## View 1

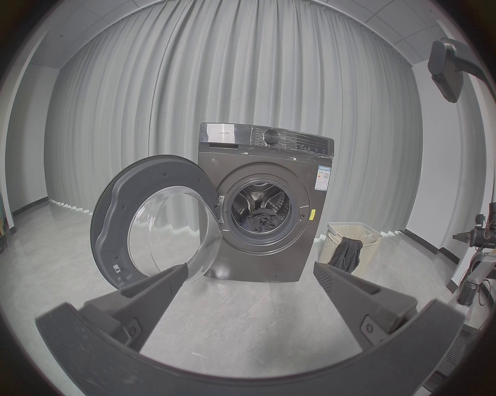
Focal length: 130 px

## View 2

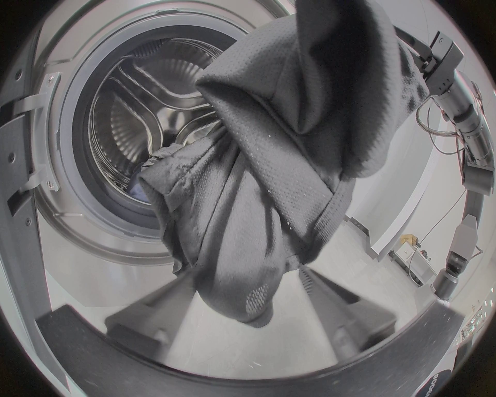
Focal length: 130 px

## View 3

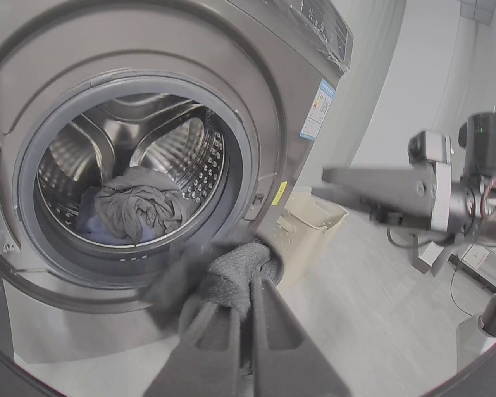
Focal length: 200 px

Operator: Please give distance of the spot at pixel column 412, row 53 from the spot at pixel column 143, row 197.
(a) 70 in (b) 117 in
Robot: (b)
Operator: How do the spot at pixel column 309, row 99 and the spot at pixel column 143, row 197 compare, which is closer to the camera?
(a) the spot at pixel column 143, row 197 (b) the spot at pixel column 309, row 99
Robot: (b)
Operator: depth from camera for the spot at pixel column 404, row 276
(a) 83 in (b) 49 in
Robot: (b)
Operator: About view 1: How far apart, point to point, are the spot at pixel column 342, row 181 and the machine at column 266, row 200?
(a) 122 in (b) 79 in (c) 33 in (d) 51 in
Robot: (c)
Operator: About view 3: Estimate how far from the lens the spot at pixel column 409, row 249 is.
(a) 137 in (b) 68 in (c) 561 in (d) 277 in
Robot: (b)
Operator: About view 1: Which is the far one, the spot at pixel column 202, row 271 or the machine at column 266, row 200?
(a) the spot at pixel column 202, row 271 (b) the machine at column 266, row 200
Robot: (b)
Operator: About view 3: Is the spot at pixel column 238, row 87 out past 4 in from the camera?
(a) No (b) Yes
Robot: (b)
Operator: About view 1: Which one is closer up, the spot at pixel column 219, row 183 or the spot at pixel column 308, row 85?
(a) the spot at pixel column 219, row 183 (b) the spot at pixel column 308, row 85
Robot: (a)
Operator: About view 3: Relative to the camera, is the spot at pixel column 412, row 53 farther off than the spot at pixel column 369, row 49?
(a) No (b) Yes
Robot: (b)
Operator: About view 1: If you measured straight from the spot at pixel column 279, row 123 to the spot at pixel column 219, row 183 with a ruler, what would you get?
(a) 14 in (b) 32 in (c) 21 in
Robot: (b)
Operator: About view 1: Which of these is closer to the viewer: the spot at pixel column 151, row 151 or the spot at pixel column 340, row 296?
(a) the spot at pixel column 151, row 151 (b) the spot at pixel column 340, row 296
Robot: (b)
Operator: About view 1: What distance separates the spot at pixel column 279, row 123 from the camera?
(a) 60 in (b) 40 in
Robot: (b)
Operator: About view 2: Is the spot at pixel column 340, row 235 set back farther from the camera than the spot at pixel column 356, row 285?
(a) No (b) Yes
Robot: (b)
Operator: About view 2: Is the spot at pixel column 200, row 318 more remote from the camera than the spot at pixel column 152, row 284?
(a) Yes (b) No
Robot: (a)
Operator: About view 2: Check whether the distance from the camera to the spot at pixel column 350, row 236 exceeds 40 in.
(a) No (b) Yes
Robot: (b)
